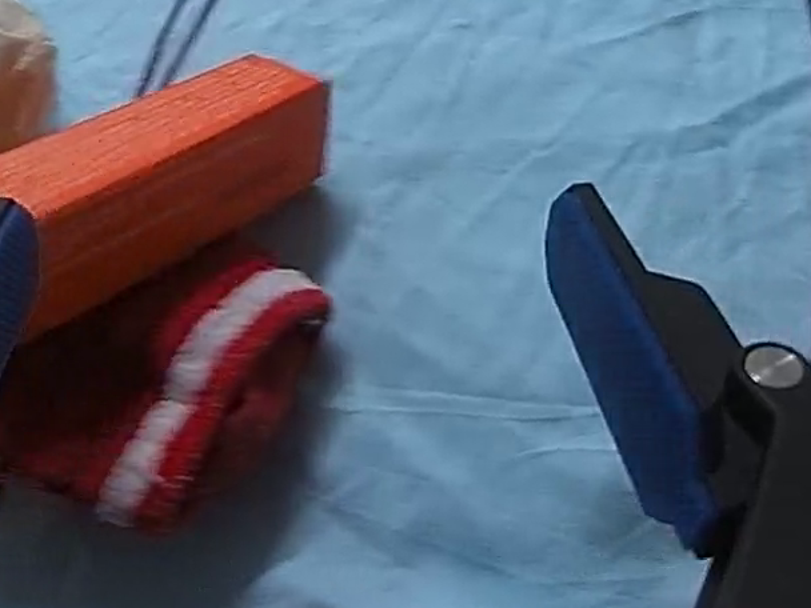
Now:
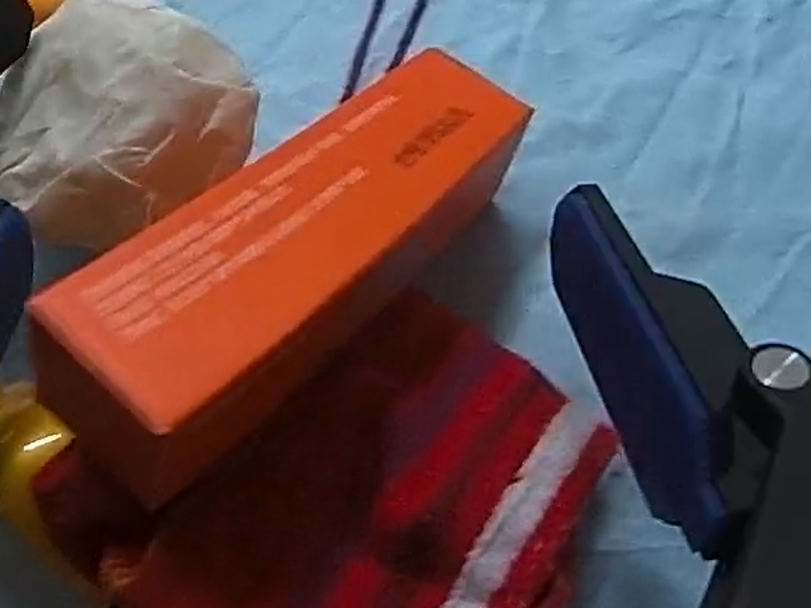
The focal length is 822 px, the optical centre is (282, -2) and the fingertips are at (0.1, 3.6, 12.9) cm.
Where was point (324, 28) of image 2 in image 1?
[138, 19]
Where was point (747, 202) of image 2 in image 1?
[469, 130]
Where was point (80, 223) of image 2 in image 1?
out of view
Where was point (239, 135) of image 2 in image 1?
[41, 74]
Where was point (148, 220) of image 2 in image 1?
out of view
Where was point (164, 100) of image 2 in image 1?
out of view
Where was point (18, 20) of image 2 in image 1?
out of view
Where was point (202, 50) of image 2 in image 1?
[14, 14]
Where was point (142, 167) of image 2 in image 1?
out of view
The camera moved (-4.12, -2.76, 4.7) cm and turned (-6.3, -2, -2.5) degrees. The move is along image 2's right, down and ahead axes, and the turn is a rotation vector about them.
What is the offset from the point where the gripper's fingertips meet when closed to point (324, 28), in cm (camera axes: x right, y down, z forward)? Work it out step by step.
Same point in image 1: (138, 19)
Lens distortion: small
Without the rotation = (138, 19) rotated by (6.3, 2, 2.5) degrees = (168, -77)
Parallax in x = 168 - 324 = -156 px
Pixels from centre = 168 - 282 = -114 px
Depth = (focal length × move right - pixels from centre × move ahead) / parallax = (822 × (-4.12) - (-114) × 4.7) / (-156) = (-3386.64 - (-535.8)) / (-156) = -2850.84 / (-156) = 18.3 cm
Right of the camera = (x - centre x) × depth / focal length = (324 - 282) × 18.3 / 822 = 0.9 cm
Down from the camera = (y - centre y) × depth / focal length = (28 - (-2)) × 18.3 / 822 = 0.7 cm
Offset = (right, down, depth) - fingertips = (0.9, 0.7, 18.3) - (0.1, 3.6, 12.9) = (0.8, -2.9, 5.4) cm
Between the fingers? no
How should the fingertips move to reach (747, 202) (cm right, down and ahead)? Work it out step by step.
Same point in image 1: (469, 130)
Lens distortion: too large to triangulate
Estimated depth ≈ 13.8 cm
Right of the camera ≈ 9.1 cm
Down from the camera ≈ 4.0 cm
Offset = (right, down, depth) - fingertips = (9.1, 4.0, 13.8) - (0.1, 3.6, 12.9) = (9.0, 0.4, 0.9) cm
Between the fingers? no
